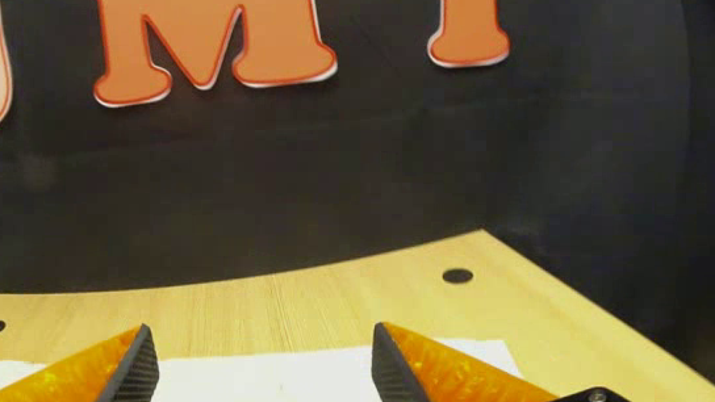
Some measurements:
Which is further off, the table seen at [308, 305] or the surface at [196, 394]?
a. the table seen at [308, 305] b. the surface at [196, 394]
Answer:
a.
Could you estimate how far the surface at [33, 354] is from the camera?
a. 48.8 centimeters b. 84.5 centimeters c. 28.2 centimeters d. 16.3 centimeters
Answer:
a.
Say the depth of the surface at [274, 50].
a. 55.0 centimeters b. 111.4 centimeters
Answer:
a.
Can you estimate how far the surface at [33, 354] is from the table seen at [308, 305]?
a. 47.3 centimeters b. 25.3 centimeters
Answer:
a.
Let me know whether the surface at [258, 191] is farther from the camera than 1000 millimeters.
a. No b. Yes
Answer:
a.
